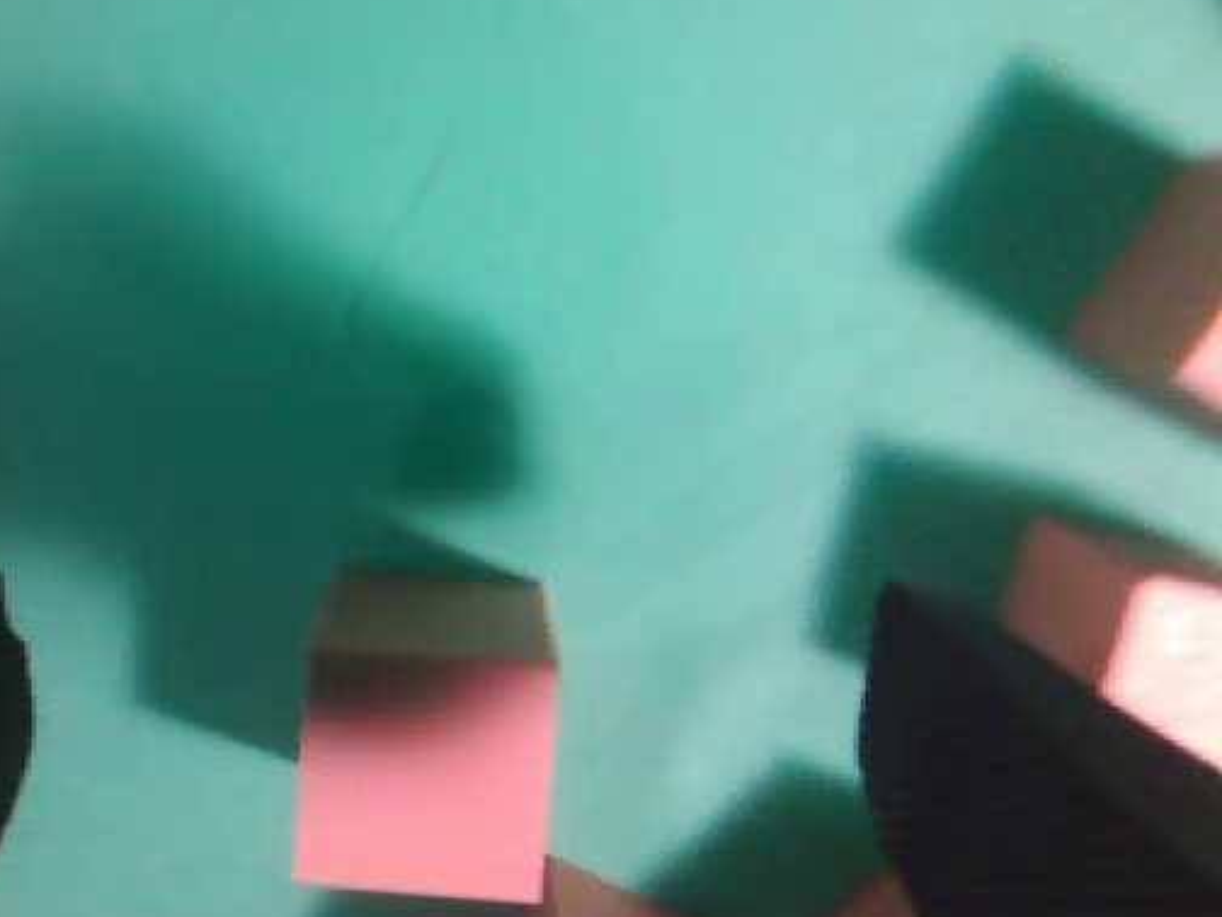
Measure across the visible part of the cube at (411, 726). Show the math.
Real size ≈ 2.8 cm
Edge pixels: (304, 716), (555, 741)
Size in the image = √((555 − 304)² + (741 − 716)²) = 252 px
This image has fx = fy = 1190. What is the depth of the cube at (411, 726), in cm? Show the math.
Depth = focal length × real size ÷ size in the image = 1190 × 2.8 ÷ 252 = 13.2 cm
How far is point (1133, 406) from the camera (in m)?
0.168
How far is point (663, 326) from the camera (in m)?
0.168
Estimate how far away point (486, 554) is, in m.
0.172
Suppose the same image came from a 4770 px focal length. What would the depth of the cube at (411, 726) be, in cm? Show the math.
Depth = focal length × real size ÷ size in the image = 4770 × 2.8 ÷ 252 = 53.0 cm
